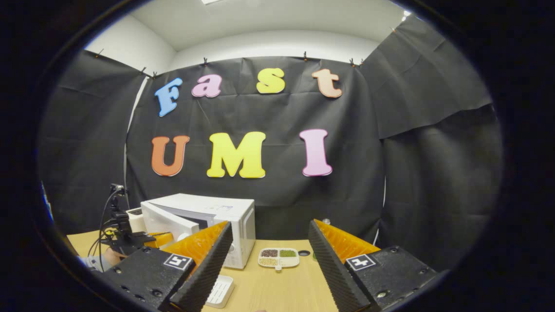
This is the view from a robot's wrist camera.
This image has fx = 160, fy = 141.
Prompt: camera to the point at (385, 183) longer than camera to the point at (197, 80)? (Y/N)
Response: N.

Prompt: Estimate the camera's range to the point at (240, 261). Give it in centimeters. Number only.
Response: 39.4

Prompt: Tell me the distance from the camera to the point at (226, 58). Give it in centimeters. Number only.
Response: 106.4

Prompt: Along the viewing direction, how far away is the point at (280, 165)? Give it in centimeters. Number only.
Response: 86.9

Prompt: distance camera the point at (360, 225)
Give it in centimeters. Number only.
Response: 75.0

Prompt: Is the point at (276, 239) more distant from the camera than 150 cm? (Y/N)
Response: N.

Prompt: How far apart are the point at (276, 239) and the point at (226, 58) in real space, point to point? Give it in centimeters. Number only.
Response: 161.9

